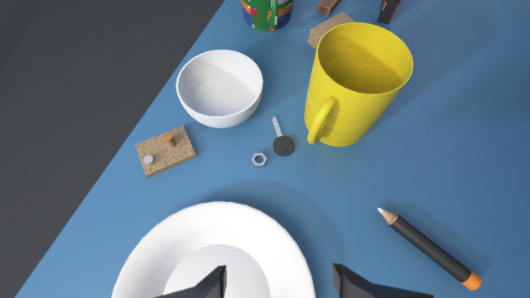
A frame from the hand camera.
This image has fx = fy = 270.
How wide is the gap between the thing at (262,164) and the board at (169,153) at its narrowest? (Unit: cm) 7
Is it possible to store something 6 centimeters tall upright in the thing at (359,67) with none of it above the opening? Yes
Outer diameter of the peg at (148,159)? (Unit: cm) 1
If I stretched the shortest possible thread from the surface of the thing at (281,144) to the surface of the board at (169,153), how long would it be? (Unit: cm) 9
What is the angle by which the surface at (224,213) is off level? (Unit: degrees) 30
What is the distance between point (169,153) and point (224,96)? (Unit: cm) 10
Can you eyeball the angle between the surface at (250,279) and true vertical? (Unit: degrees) 90
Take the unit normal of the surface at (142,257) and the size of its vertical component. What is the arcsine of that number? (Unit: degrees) 60
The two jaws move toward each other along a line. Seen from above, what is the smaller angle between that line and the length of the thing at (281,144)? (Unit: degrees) 75
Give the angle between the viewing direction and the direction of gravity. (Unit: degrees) 26
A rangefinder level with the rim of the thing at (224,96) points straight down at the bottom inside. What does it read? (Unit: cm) 4
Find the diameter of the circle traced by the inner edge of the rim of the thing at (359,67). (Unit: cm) 9
